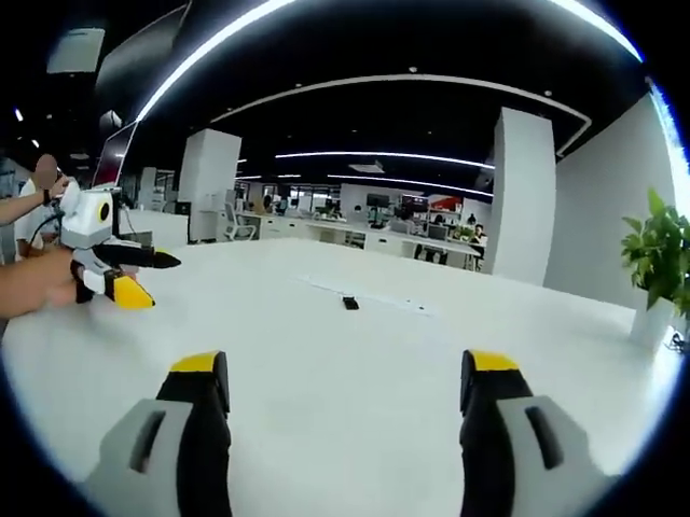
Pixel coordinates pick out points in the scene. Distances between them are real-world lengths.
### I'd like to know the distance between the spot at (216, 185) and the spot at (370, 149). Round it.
350 cm.

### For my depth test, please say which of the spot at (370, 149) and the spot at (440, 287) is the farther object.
The spot at (370, 149).

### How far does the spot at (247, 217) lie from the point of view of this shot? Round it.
344 cm.

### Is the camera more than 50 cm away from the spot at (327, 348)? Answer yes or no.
No.

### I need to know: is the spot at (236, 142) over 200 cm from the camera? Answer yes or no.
Yes.

